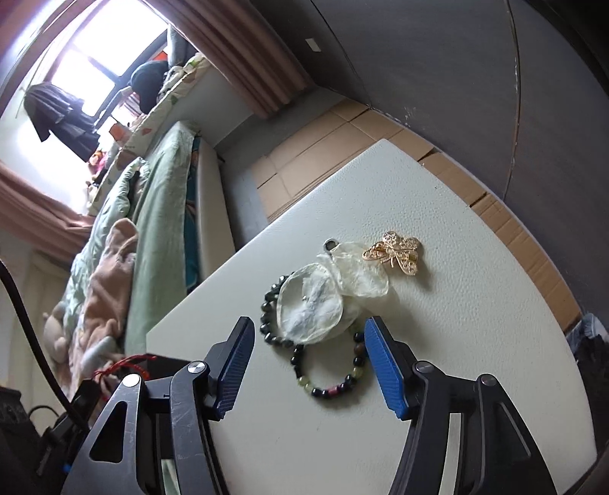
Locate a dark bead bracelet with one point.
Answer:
(267, 308)

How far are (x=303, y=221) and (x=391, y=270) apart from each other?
0.323 ft

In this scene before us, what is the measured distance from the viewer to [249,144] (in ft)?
4.38

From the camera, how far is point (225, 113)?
1.27 m

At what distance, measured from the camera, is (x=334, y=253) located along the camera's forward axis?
0.18m

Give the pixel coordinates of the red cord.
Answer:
[126, 364]

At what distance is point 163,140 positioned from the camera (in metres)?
1.02

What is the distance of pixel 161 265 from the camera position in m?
0.45

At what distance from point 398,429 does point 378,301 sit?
90mm

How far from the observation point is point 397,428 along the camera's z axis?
0.11m

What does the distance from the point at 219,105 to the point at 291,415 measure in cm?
165.8

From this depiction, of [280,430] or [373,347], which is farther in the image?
[280,430]

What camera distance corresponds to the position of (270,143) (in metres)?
1.20

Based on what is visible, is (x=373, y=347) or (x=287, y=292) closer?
(x=373, y=347)

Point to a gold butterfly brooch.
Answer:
(396, 251)

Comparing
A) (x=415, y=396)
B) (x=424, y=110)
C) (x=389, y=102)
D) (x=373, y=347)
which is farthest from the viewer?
(x=389, y=102)

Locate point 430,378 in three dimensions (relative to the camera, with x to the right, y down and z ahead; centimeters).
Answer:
(4.3, 4.0, 6.6)

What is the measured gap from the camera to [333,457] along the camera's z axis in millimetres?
123

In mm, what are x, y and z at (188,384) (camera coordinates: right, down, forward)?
(-40, 41, 63)

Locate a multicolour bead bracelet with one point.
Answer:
(339,387)

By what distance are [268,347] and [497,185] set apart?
0.69 m
